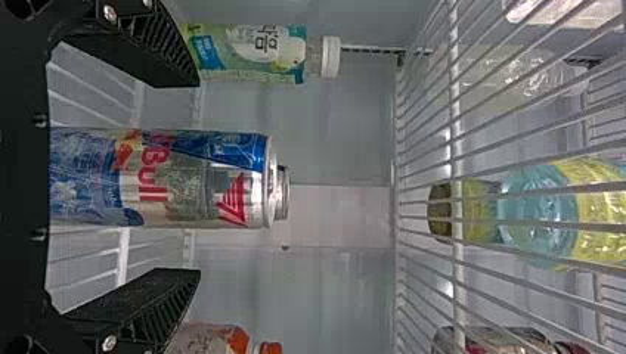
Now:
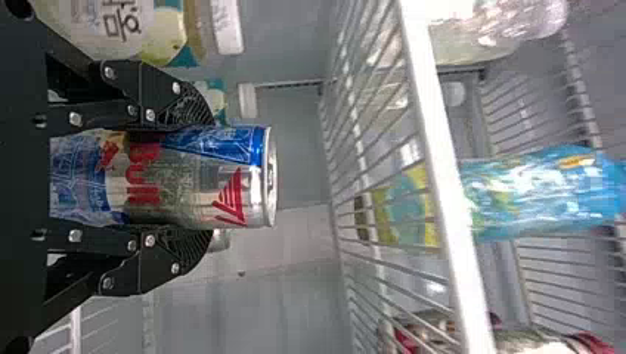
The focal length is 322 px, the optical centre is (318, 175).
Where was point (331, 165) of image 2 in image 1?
[401, 146]
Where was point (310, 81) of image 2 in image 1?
[392, 49]
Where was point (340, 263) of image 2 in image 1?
[394, 254]
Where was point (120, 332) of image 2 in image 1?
hidden
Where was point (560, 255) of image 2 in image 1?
out of view
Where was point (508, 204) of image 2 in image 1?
out of view
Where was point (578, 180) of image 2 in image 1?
out of view
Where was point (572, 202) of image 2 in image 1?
out of view
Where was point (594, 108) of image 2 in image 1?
out of view
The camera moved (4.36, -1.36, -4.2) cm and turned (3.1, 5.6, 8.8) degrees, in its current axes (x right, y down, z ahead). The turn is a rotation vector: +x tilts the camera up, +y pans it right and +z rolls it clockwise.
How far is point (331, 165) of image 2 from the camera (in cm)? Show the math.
Match in image 1: (401, 146)
Lens distortion: small
With the camera's turn undone = (401, 146) rotated by (-3.1, -5.6, -8.8) degrees = (364, 154)
Parallax in x = 364 - 331 = 33 px
Pixels from centre = 364 - 318 = 46 px
Depth = (focal length * move right - pixels from centre * move ahead) / parallax = (322 * 4.36 - 46 * (-4.2)) / 33 = (1403.92 - (-193.2)) / 33 = 1597.12 / 33 = 48.4 cm
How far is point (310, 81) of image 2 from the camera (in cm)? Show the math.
Match in image 1: (392, 49)
Lens distortion: small
With the camera's turn undone = (392, 49) rotated by (-3.1, -5.6, -8.8) degrees = (340, 63)
Parallax in x = 340 - 310 = 30 px
Pixels from centre = 340 - 318 = 22 px
Depth = (focal length * move right - pixels from centre * move ahead) / parallax = (322 * 4.36 - 22 * (-4.2)) / 30 = (1403.92 - (-92.4)) / 30 = 1496.32 / 30 = 49.9 cm
